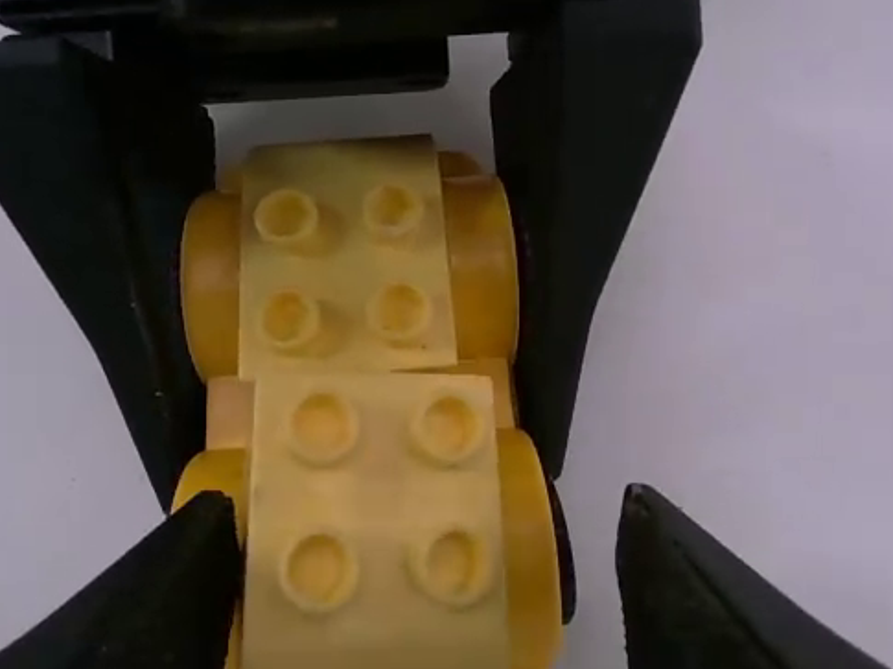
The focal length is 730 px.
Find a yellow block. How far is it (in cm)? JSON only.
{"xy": [376, 568], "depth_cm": 8.9}
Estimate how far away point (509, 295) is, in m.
0.111
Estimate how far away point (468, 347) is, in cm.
11.1
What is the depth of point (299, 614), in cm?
8.6
